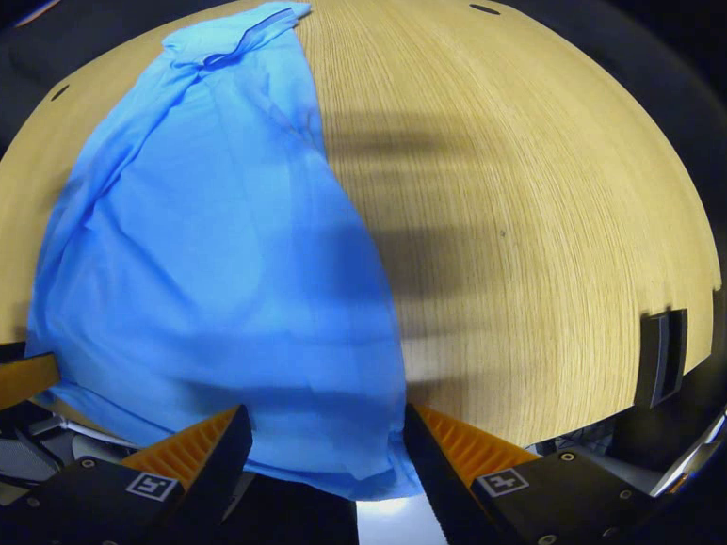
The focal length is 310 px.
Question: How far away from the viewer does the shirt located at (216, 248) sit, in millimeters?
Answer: Around 152 millimeters.

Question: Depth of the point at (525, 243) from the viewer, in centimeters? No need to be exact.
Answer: Around 16 centimeters.

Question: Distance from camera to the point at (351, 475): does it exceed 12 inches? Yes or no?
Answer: No.

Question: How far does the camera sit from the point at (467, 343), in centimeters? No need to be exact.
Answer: Around 15 centimeters.

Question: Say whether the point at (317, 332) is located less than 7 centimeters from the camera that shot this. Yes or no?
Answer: No.

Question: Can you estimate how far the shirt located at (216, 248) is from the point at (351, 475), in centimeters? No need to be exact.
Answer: Around 16 centimeters.

